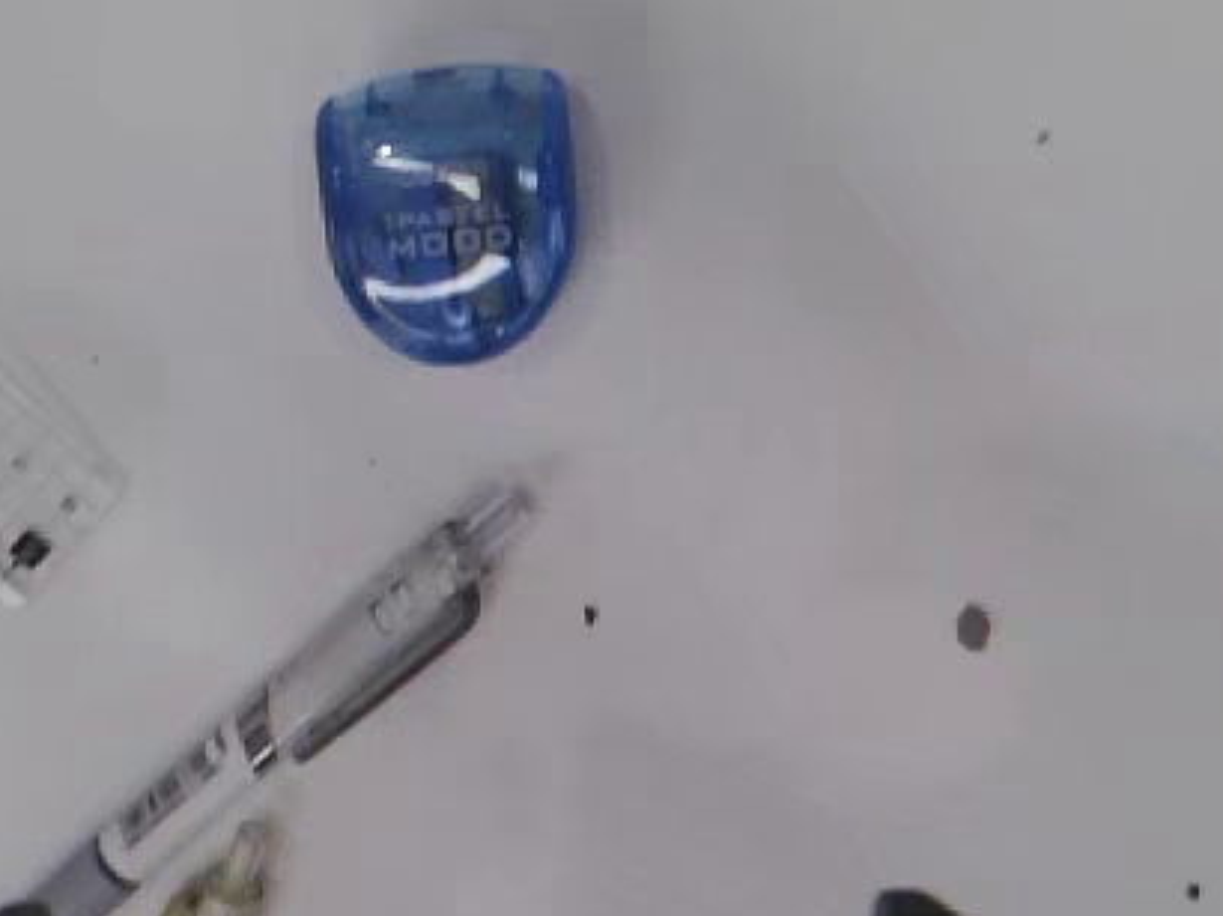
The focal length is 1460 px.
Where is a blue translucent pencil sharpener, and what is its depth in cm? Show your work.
Position in the image: (445, 174)
Edge pixels: (437, 71), (463, 362)
Span in pixels = sqrt((463 - 437)^2 + (362 - 71)^2) = 292 px
Real span ≈ 4.0 cm
Depth = focal length * real span / span in pixels = 1460 * 4.0 / 292 = 20.0 cm
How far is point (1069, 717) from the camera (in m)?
0.236
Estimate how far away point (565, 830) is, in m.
0.251
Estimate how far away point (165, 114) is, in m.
0.226
